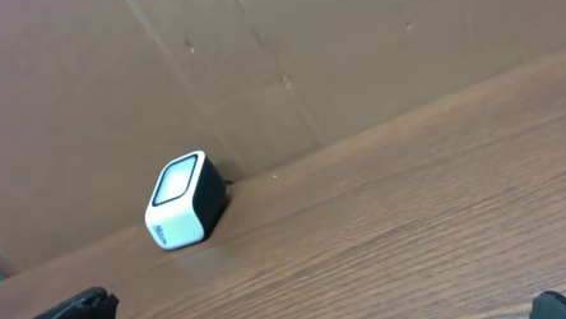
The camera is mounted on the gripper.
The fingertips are 182 mm off the table.
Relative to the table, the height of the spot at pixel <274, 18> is 204 mm.
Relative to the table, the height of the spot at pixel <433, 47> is 74 mm.
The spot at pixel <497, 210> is 0 mm above the table.
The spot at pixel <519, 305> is 0 mm above the table.
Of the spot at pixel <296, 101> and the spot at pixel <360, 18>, the spot at pixel <296, 101> is lower.
